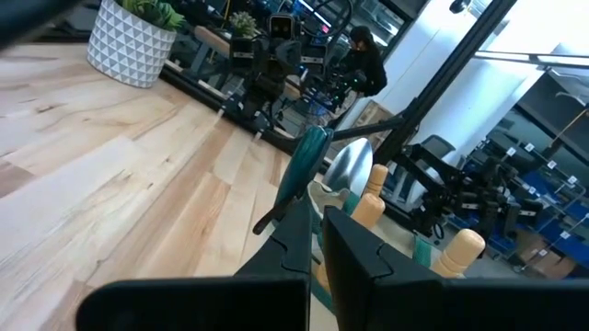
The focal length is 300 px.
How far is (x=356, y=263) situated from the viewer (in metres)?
0.065

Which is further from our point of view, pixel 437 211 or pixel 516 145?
pixel 516 145

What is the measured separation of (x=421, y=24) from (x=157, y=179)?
5403 mm

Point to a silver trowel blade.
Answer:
[350,165]

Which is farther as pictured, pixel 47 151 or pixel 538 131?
pixel 538 131

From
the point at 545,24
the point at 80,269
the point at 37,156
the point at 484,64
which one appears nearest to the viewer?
the point at 80,269

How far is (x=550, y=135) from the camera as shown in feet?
14.277

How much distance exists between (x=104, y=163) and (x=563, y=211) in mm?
6034

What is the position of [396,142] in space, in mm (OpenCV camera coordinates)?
(261, -67, 779)

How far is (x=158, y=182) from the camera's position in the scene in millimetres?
391

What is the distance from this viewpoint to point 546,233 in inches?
183.72

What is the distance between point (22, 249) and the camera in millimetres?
229

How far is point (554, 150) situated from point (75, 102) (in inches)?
225.51

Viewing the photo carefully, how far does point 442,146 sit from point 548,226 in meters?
3.466

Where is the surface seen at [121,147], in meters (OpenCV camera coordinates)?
(-0.240, -0.029, 0.407)

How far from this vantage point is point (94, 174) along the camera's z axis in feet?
1.107

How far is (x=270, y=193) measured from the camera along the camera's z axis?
550 millimetres

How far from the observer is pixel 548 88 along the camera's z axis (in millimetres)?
4274
